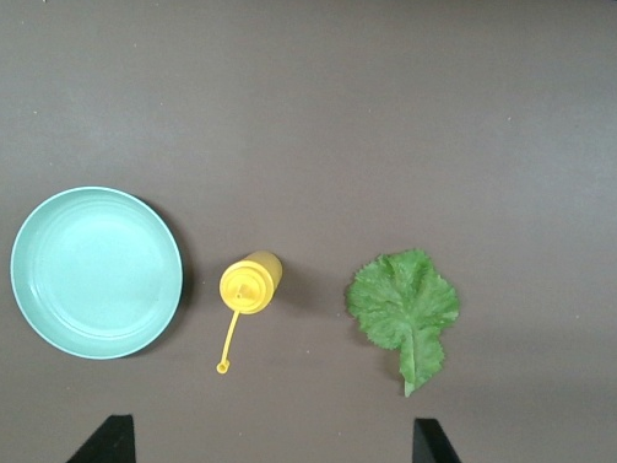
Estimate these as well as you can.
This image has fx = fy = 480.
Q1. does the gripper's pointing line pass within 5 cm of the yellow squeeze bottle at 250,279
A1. yes

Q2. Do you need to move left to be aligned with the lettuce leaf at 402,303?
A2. no

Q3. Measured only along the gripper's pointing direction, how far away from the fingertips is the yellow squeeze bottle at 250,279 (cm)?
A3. 25

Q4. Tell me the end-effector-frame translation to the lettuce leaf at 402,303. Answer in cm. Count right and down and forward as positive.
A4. 12, 4, 38

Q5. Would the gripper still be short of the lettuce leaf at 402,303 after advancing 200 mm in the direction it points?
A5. yes

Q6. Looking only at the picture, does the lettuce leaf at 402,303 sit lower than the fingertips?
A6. no

